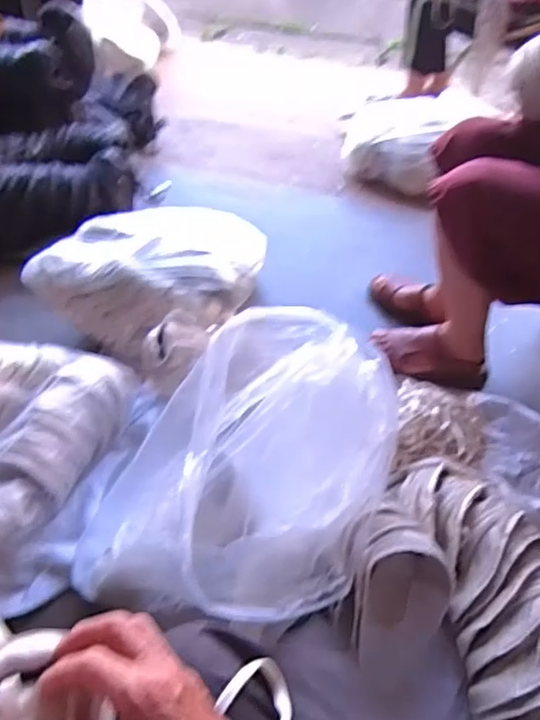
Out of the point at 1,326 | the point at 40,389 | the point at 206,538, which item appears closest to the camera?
the point at 206,538

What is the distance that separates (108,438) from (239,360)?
1.031ft

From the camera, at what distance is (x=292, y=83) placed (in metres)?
2.302

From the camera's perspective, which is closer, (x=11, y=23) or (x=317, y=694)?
(x=317, y=694)

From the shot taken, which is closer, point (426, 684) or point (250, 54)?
point (426, 684)

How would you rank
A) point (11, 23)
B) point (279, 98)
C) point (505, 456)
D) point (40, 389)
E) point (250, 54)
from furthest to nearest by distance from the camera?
1. point (250, 54)
2. point (279, 98)
3. point (11, 23)
4. point (505, 456)
5. point (40, 389)

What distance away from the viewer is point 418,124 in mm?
1861

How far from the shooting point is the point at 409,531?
91.4 centimetres

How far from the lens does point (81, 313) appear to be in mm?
1223

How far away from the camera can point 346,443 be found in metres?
0.901

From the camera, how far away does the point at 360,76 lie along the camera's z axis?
7.587 ft

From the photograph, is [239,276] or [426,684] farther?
[239,276]

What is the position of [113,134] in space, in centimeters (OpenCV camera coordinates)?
(-40.9, -59.1, 158.5)

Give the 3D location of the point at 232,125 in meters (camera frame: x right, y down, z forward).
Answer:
(-0.127, -0.801, 2.067)

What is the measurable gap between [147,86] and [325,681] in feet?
5.660

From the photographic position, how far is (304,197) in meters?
1.732

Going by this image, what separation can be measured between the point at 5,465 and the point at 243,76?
6.227ft

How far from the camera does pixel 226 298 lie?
1274 mm

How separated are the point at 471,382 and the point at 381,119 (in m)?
1.027

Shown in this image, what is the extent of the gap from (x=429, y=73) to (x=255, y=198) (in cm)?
92.8

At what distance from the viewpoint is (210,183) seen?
1.753m

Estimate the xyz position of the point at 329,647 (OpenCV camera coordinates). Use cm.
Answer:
(8.9, 42.9, 90.5)

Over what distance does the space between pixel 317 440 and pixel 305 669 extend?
0.334 meters
